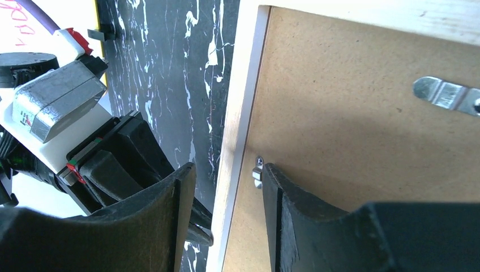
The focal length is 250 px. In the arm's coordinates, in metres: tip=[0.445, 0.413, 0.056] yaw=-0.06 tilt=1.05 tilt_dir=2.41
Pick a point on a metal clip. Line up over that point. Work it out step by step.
Metal clip: at (457, 97)
Spot straight below the gripper: (251, 160)
Error right in the picture ≈ 0.094 m
Error up in the picture ≈ 0.051 m
Picture right, in the arm's axes = (cos(yaw), sin(yaw)) = (cos(-0.06), sin(-0.06)) = (0.998, -0.060)
Picture up, in the arm's axes = (-sin(yaw), cos(yaw)) = (0.060, 0.998)
Move = error right × picture right + error up × picture up = 0.094 × (0.998, -0.060) + 0.051 × (0.060, 0.998) = (0.097, 0.045) m
Target = tip + move = (0.445, 0.413) + (0.097, 0.045) = (0.542, 0.458) m
Length of the move = √(0.097² + 0.045²) = 0.107 m
Lined up before moving (within 0.02 m)? 0.107 ≥ 0.02, so no
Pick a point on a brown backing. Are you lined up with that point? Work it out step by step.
Brown backing: at (364, 144)
Spot straight below the gripper: (251, 160)
Error right in the picture ≈ 0.068 m
Error up in the picture ≈ 0.028 m
Picture right, in the arm's axes = (cos(yaw), sin(yaw)) = (cos(-0.06), sin(-0.06)) = (0.998, -0.060)
Picture up, in the arm's axes = (-sin(yaw), cos(yaw)) = (0.060, 0.998)
Move = error right × picture right + error up × picture up = 0.068 × (0.998, -0.060) + 0.028 × (0.060, 0.998) = (0.070, 0.024) m
Target = tip + move = (0.445, 0.413) + (0.070, 0.024) = (0.515, 0.437) m
Length of the move = √(0.070² + 0.024²) = 0.074 m
Lined up (within 0.02 m)? 0.074 ≥ 0.02, so no
